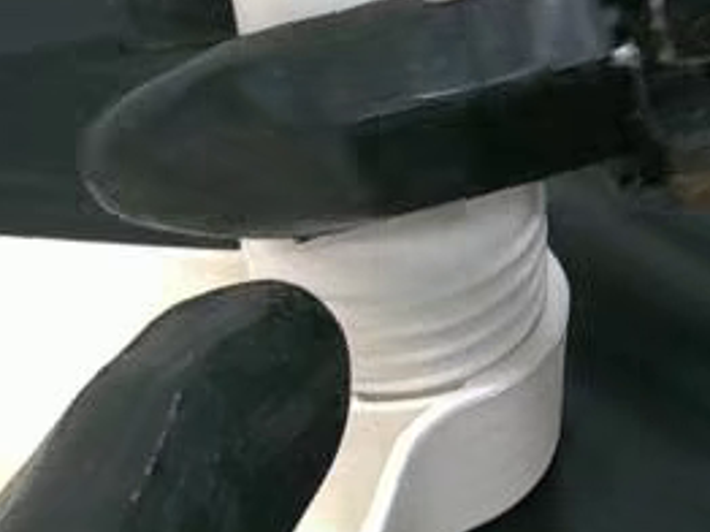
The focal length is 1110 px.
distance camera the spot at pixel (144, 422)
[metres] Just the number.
0.074
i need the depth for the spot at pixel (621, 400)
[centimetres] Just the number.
24.8
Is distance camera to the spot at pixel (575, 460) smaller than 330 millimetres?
Yes
